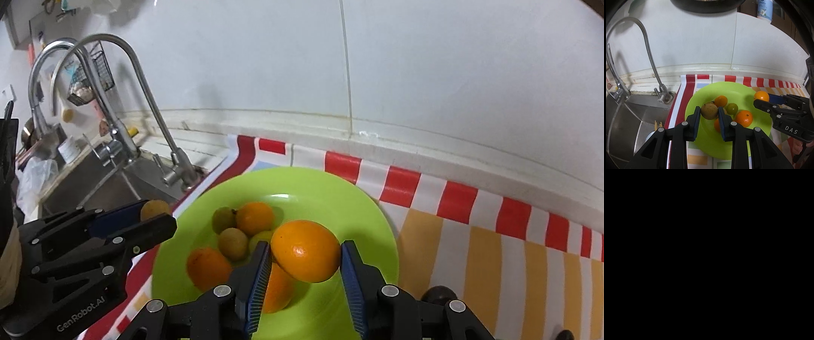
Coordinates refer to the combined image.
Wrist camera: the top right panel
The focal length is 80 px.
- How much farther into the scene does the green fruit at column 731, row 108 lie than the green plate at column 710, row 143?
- 4.7 cm
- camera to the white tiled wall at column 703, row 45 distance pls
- 21.8 cm
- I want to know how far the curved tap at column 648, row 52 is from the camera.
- 12.7 cm
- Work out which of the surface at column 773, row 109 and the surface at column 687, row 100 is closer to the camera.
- the surface at column 773, row 109
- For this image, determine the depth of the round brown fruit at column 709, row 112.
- 11.4 cm
